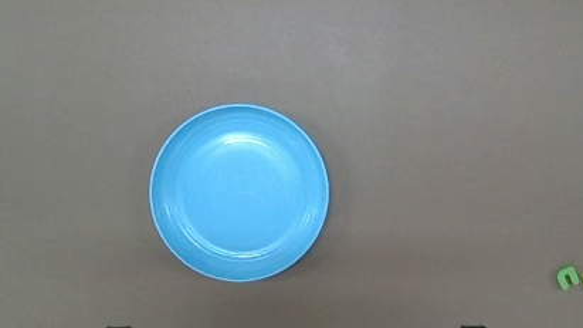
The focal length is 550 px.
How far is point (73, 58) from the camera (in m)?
0.622
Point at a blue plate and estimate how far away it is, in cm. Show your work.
Location: (239, 183)
Edge pixels: (149, 192), (328, 192)
Apparent span = 328 - 149 = 179 px
Physical span ~ 19.8 cm
Depth = focal length * physical span / apparent span = 550 * 19.8 / 179 = 60.8 cm
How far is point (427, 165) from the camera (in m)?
0.644
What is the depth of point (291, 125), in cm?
61.6
